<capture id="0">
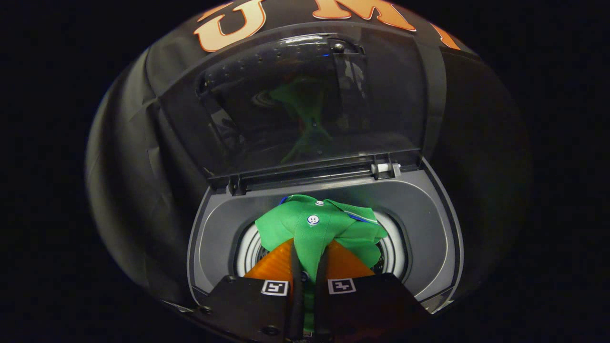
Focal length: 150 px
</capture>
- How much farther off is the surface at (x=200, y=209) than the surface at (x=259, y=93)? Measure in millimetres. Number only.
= 41
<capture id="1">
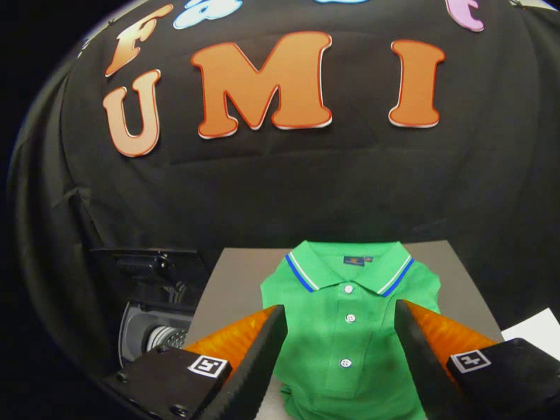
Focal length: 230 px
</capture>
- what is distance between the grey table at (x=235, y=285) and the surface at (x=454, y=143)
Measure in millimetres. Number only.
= 787
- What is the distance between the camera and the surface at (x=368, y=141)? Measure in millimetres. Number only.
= 618
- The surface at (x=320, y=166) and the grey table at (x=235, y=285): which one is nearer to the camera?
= grey table at (x=235, y=285)
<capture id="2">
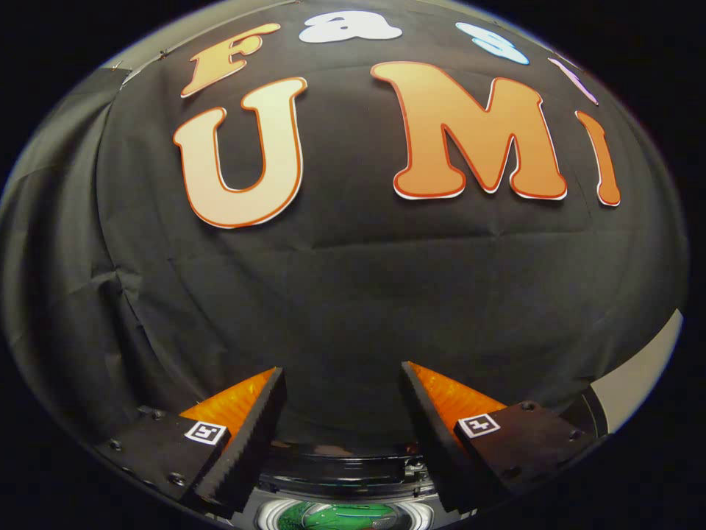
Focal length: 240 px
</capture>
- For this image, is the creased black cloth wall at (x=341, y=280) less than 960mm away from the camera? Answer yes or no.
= yes
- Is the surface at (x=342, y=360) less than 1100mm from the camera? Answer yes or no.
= yes
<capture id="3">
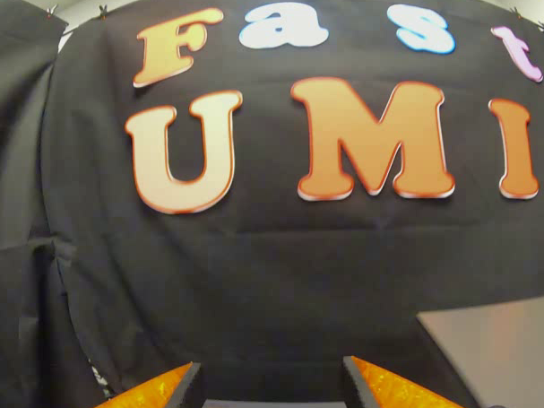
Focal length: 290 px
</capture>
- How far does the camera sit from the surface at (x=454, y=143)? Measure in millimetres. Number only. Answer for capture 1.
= 561
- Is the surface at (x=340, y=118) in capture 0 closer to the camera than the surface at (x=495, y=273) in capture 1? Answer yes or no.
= yes
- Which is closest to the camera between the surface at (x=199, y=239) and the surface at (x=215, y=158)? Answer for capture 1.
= surface at (x=215, y=158)
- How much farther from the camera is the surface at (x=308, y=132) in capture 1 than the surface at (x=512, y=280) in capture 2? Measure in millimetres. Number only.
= 242
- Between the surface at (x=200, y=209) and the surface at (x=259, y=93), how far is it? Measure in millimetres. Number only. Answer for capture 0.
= 239
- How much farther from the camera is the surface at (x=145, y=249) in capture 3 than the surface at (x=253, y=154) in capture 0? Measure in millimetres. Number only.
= 424
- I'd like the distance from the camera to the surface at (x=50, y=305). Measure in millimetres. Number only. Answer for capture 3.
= 569
